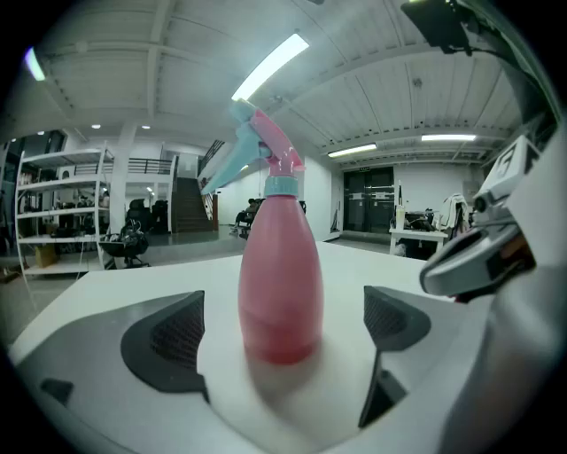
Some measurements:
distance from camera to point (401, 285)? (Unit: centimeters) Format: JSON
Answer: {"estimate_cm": 20.6}
